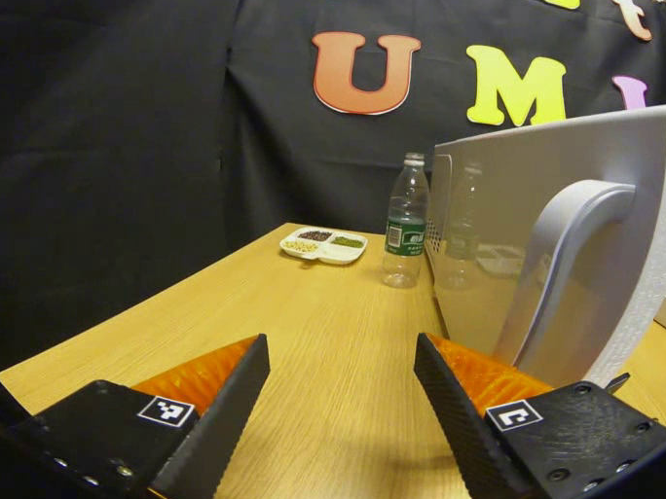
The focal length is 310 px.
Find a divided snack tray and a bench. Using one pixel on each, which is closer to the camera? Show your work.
Divided snack tray: at (323, 244), depth ≈ 56.8 cm
Bench: at (279, 317), depth ≈ 32.4 cm
Depths: 32.4 < 56.8
Closer: bench
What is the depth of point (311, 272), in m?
0.465
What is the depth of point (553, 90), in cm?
73.6
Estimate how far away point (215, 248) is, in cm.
78.0
